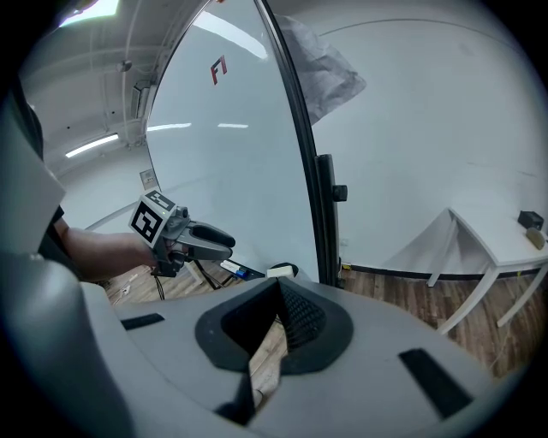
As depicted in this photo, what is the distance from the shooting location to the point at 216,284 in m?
1.273

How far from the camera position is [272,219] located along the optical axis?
27.5cm

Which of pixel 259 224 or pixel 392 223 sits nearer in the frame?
pixel 259 224

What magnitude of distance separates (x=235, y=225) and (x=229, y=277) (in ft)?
4.620

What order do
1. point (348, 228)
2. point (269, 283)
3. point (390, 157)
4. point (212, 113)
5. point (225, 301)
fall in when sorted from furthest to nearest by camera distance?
point (348, 228), point (390, 157), point (212, 113), point (269, 283), point (225, 301)

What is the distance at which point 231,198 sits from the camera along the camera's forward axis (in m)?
0.324

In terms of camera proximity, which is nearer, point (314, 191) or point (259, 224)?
point (314, 191)

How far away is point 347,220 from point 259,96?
108.8cm

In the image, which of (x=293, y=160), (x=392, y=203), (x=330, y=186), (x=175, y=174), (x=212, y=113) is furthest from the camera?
(x=392, y=203)

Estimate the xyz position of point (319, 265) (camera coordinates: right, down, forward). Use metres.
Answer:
(0.091, 0.104, 0.255)

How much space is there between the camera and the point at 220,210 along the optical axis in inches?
14.96

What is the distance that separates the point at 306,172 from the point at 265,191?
0.095 m

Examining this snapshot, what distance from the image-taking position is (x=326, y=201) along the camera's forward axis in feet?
0.585

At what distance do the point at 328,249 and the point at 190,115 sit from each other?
48.7 cm

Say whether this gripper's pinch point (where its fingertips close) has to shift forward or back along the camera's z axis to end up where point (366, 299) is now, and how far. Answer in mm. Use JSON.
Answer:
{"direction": "back", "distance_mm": 45}

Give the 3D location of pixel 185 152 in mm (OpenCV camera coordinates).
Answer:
(-314, -219, 363)

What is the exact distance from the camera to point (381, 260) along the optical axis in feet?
3.245

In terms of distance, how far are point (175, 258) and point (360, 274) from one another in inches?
58.25

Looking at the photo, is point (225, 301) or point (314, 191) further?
point (314, 191)

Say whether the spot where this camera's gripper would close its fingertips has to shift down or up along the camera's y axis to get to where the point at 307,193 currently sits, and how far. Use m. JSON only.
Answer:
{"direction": "up", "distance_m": 0.090}

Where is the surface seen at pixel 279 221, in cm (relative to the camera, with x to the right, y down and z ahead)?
(0.6, 1.0, 26.6)

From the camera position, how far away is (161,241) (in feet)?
0.557

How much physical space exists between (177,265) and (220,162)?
247mm

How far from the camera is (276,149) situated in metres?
0.199

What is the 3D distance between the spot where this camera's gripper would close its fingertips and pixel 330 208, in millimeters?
130

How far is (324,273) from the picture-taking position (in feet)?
0.820

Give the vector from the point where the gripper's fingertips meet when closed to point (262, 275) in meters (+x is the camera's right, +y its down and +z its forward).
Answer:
(-0.040, 0.142, 0.298)
